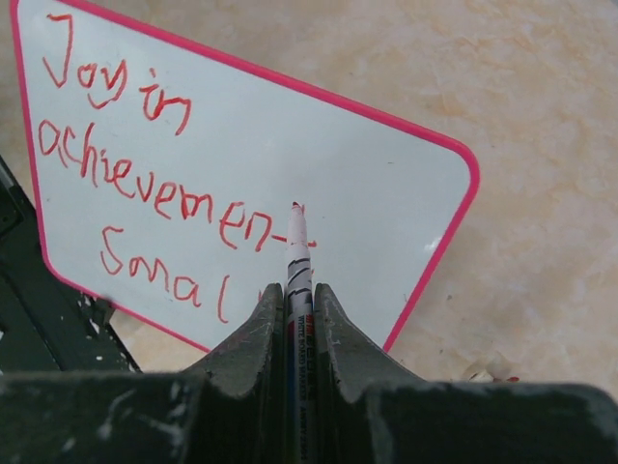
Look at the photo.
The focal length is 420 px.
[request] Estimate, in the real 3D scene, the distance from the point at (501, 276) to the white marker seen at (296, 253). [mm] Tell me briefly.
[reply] 353 millimeters
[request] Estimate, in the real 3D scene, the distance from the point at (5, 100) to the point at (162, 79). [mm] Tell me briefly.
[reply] 390 millimeters
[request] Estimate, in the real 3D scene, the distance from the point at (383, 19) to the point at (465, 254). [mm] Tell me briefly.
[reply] 310 millimeters
